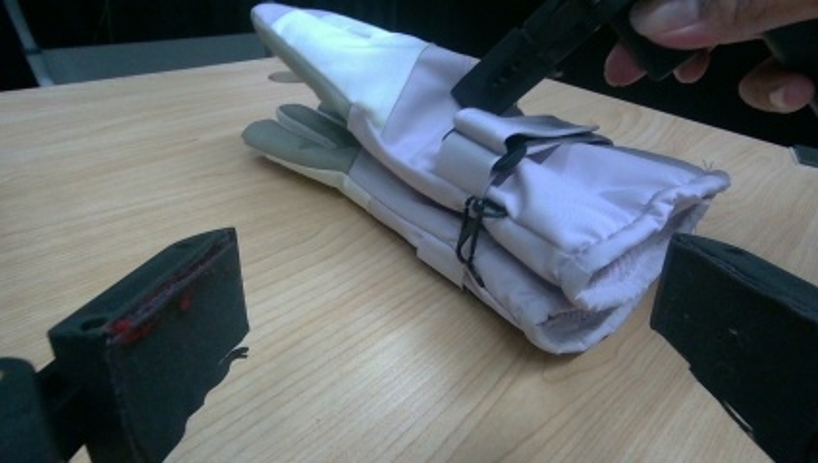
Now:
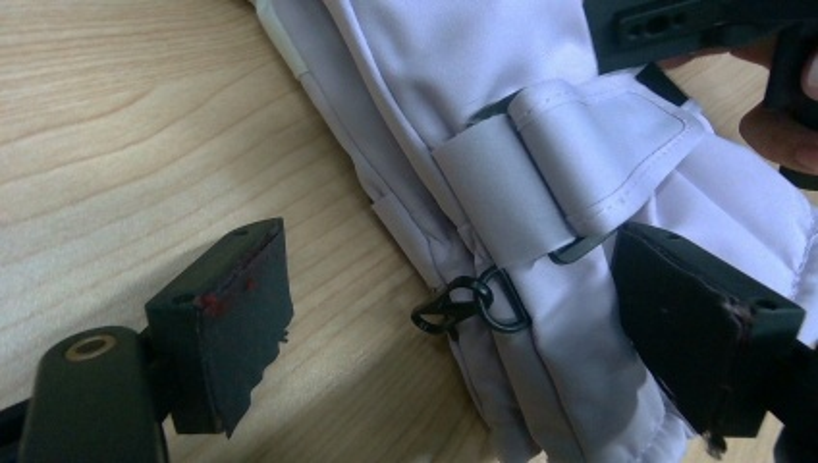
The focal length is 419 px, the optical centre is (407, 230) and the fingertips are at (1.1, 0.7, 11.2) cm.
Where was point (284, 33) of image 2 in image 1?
[357, 187]
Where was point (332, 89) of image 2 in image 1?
[383, 195]
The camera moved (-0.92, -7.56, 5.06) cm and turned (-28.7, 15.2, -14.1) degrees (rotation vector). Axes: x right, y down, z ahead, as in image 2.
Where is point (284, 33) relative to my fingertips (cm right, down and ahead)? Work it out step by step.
Same point in image 1: (357, 187)
Lens distortion: small
Without the rotation = (357, 187) rotated by (28.7, -15.2, 14.1) degrees = (258, -104)
Shift in y = -104 - 33 = -137 px
Pixels from centre = -104 - 230 = -334 px
Depth = (focal length * move down - pixels from centre * move ahead) / shift = (419 * (-7.56) - (-334) * 5.06) / (-137) = (-3167.64 - (-1690.04)) / (-137) = -1477.6 / (-137) = 10.8 cm
Right of the camera = (x - centre x) * depth / focal length = (284 - 407) * 10.8 / 419 = -3.2 cm
Down from the camera = (y - centre y) * depth / focal length = (33 - 230) * 10.8 / 419 = -5.1 cm
From the fingertips = (right, down, depth) - fingertips = (-3.2, -5.1, 10.8) - (1.1, 0.7, 11.2) = (-4.3, -5.8, -0.4) cm
Would the fingertips close on that exact spot? no
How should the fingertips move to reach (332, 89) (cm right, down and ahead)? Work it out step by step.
Same point in image 1: (383, 195)
Lens distortion: small
Without the rotation = (383, 195) rotated by (28.7, -15.2, 14.1) degrees = (291, -78)
Shift in y = -78 - 89 = -167 px
Pixels from centre = -78 - 230 = -308 px
Depth = (focal length * move down - pixels from centre * move ahead) / shift = (419 * (-7.56) - (-308) * 5.06) / (-167) = (-3167.64 - (-1558.48)) / (-167) = -1609.16 / (-167) = 9.6 cm
Right of the camera = (x - centre x) * depth / focal length = (332 - 407) * 9.6 / 419 = -1.7 cm
Down from the camera = (y - centre y) * depth / focal length = (89 - 230) * 9.6 / 419 = -3.2 cm
From the fingertips = (right, down, depth) - fingertips = (-1.7, -3.2, 9.6) - (1.1, 0.7, 11.2) = (-2.8, -3.9, -1.6) cm
Would the fingertips close on that exact spot? no
